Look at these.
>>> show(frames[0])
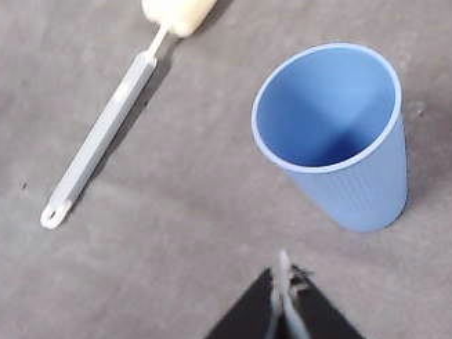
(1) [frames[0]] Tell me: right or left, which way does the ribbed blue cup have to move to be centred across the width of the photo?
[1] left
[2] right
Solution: [1] left
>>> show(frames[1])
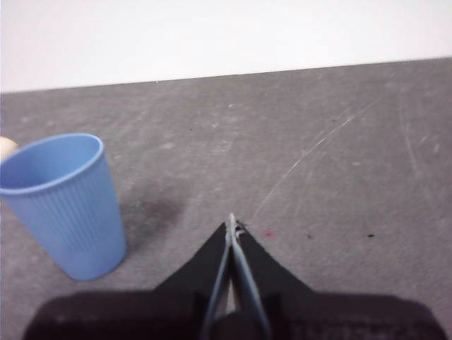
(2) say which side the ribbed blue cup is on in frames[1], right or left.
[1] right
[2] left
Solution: [2] left
